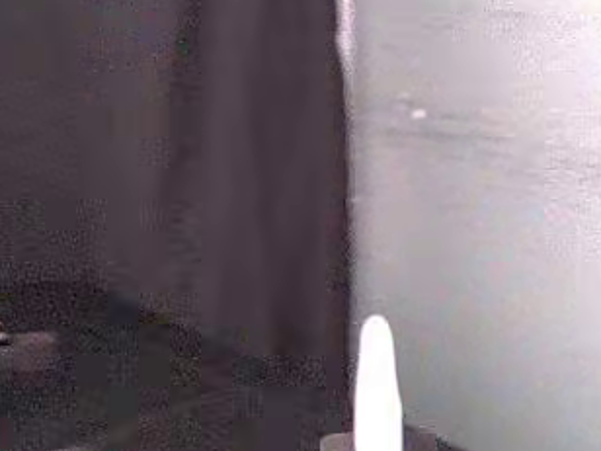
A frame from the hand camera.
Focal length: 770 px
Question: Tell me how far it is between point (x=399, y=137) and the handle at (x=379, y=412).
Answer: Approximately 0.750 meters.

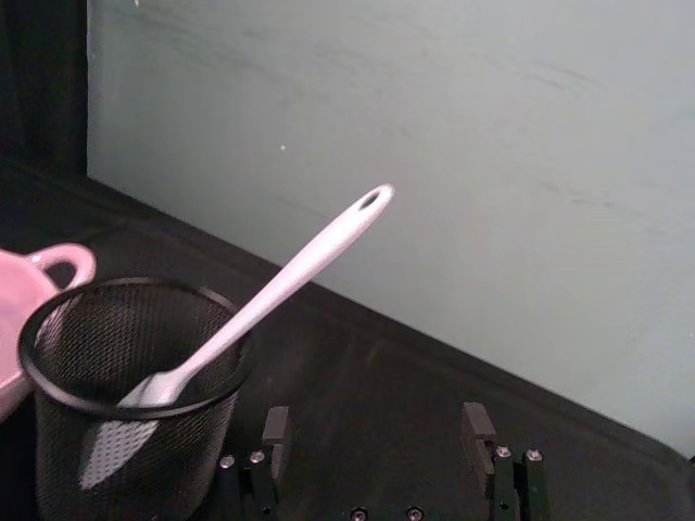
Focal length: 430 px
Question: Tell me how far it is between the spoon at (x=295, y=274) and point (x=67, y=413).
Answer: Approximately 0.096 meters.

